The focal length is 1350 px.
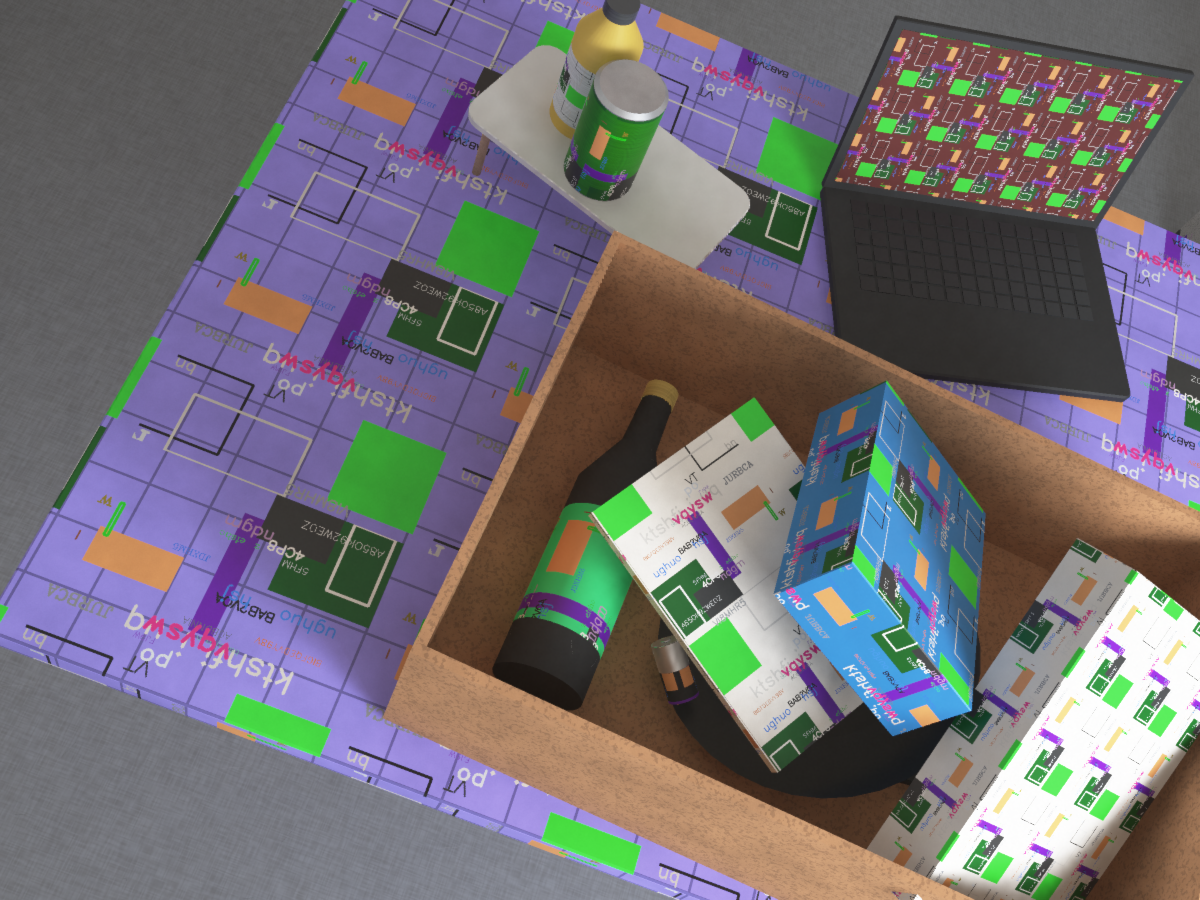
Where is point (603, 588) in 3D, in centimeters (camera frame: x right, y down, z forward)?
(0.3, 11.0, 107.0)

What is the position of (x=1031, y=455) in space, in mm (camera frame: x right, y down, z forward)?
(365, 5, 1140)

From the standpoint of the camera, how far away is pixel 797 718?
3.392ft

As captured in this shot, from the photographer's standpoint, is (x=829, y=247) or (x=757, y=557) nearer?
(x=757, y=557)

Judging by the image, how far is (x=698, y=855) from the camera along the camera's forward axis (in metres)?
1.053

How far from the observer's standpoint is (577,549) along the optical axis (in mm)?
1080

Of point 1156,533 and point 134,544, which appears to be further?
point 1156,533

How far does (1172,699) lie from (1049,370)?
444 mm

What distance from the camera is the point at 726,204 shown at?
4.169ft

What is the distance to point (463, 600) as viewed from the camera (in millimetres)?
1114

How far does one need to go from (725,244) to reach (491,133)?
10.47 inches

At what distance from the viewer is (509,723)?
95.7 centimetres

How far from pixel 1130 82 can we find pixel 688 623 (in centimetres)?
74.0

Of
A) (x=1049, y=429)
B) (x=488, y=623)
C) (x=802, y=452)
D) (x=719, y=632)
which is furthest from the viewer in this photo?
(x=1049, y=429)

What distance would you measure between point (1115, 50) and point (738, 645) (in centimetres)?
245.8

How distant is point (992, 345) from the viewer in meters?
1.365

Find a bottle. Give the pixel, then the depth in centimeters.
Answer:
[581, 572], 106.8 centimeters

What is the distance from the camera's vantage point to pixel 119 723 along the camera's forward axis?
185.3 centimetres

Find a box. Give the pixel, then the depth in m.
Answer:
(887, 562), 0.944 m
